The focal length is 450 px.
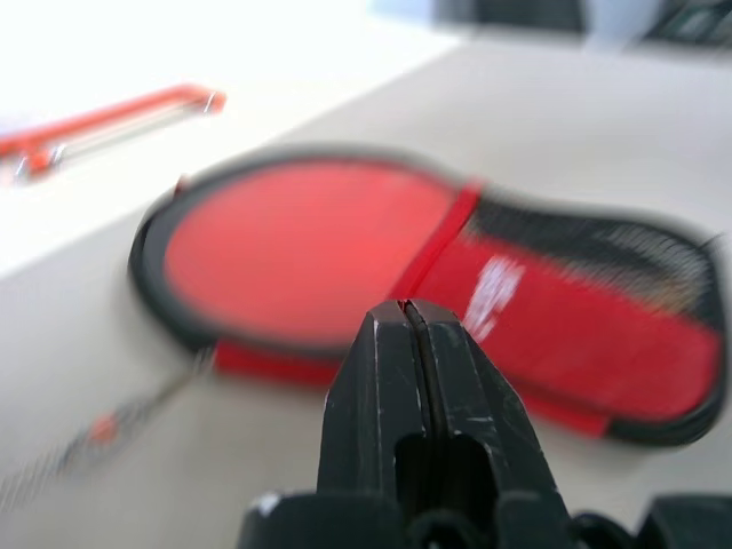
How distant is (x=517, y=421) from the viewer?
0.209 ft

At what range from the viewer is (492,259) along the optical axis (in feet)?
0.597

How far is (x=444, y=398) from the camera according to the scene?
0.209 feet

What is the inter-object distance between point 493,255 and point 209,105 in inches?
14.14

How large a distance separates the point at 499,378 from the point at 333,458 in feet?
0.093

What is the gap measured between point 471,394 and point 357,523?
0.081ft

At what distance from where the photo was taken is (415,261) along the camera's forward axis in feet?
0.633

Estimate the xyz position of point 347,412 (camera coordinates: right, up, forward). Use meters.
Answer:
(-0.003, -0.020, 0.065)

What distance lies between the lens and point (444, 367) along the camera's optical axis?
68 millimetres

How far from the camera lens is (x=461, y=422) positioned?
0.200 feet

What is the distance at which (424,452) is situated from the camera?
0.198ft

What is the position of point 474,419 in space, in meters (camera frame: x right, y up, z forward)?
(0.015, -0.020, 0.062)

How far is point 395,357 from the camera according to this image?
6.9 cm

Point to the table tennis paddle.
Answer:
(304, 247)

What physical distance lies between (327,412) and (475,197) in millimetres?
190

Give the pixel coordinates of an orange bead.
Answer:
(103,431)
